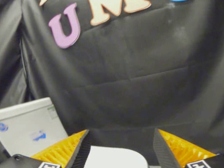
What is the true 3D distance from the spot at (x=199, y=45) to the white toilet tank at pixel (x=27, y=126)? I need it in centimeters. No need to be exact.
I'd say 89 centimeters.

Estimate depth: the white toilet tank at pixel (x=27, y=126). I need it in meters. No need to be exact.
Around 0.49 meters.

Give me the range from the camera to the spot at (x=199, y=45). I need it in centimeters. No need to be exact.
I'd say 55 centimeters.

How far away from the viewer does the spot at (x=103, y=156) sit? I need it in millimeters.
Depth: 407 millimeters.

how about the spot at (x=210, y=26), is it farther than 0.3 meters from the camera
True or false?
True.

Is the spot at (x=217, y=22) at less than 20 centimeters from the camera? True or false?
False.

